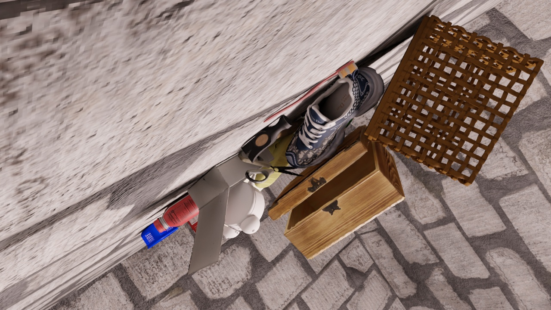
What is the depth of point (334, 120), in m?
0.76
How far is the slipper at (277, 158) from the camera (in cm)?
111.6
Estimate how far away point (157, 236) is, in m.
1.24
